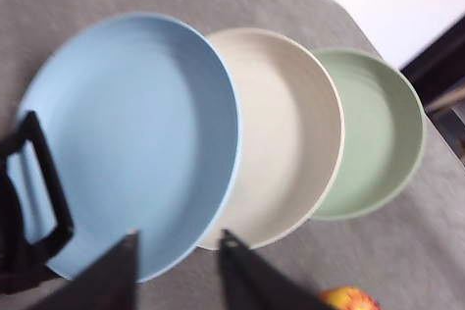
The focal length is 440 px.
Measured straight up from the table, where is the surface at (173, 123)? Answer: 0.125 m.
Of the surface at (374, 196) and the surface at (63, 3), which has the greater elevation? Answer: The surface at (374, 196).
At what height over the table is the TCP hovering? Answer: 0.233 m.
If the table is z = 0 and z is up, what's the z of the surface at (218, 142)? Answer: 0.150 m.
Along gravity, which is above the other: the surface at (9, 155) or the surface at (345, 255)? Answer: The surface at (9, 155).
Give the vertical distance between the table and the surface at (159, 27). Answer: 0.161 m.
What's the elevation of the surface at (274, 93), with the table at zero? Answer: 0.140 m.
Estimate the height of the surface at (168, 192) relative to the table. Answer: 0.103 m.
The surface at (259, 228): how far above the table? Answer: 0.085 m.
